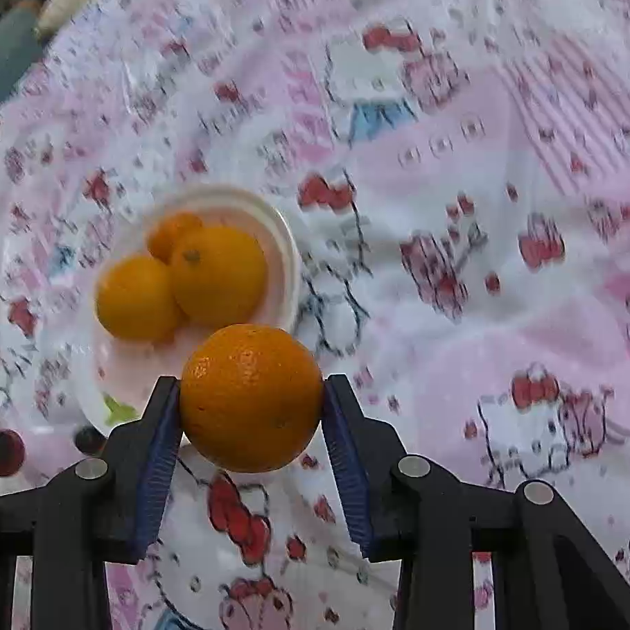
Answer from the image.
Prompt: Looking at the fruit at (252, 386), how wide is it?
Response: around 3.8 cm

Prompt: I'd like to know the distance between the plate at (114, 373) and the fruit at (252, 386).
Response: around 23.5 cm

Prompt: Which has more distance from the camera: the fruit at (252, 386) or the plate?
Response: the plate

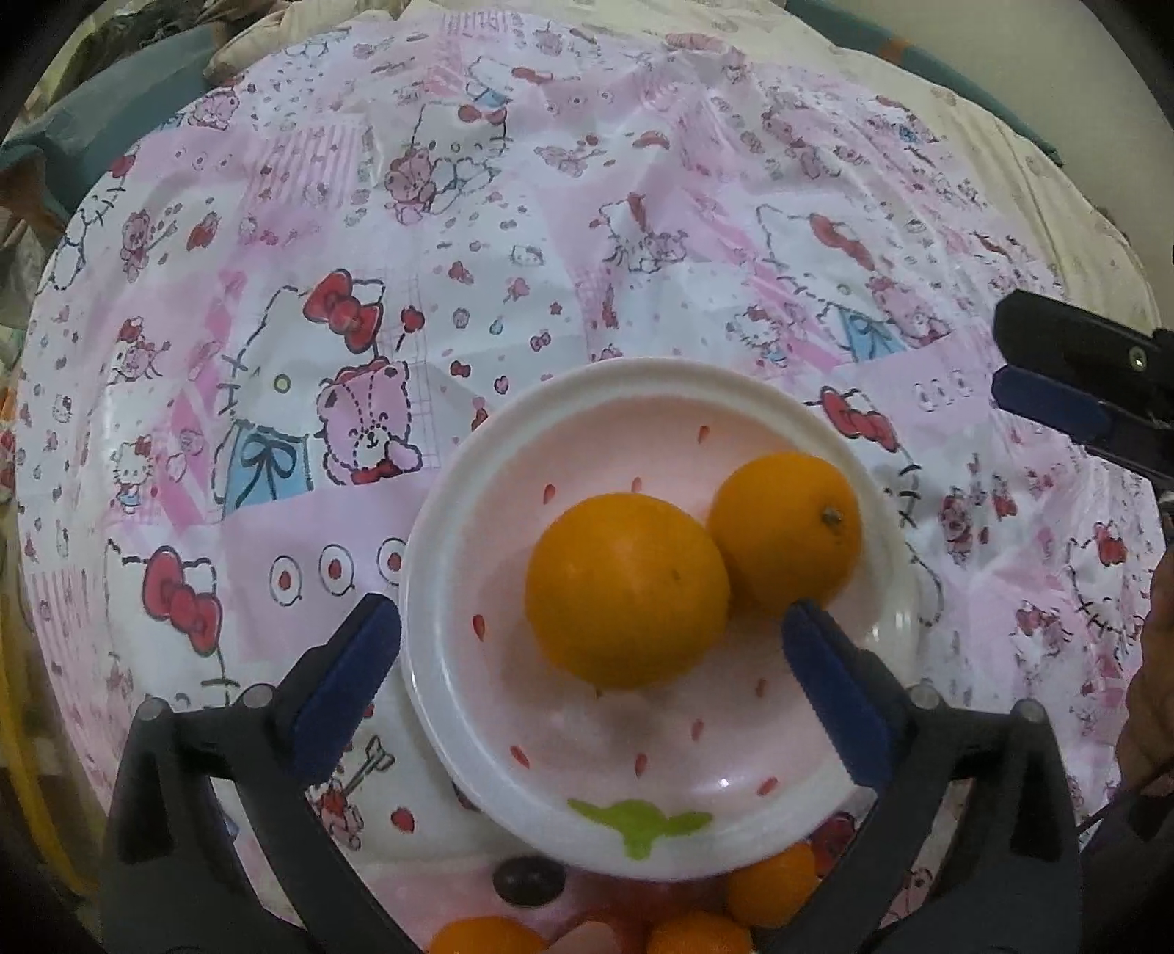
Prompt: Looking at the big mandarin at (625, 577), how wide is it?
Response: around 6.1 cm

Prompt: I'd like to know the distance between the big mandarin at (625, 577) and the pink Hello Kitty cloth at (401, 227).
Response: around 24.0 cm

Prompt: Which has more distance from the camera: the big mandarin at (625, 577) or the pink Hello Kitty cloth?
Response: the pink Hello Kitty cloth

